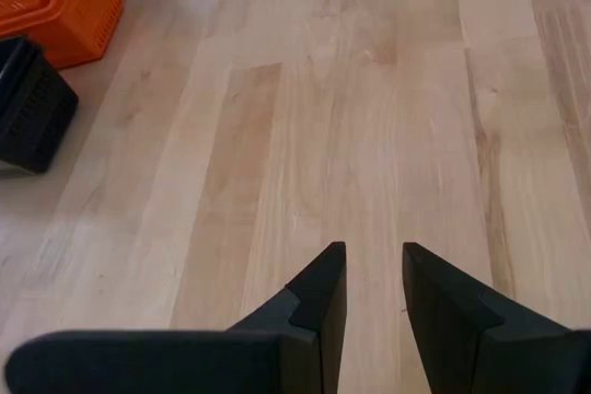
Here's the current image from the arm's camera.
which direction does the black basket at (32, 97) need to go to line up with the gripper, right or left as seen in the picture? right
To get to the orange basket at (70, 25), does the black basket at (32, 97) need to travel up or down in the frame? up
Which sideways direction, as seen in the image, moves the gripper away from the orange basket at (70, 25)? right
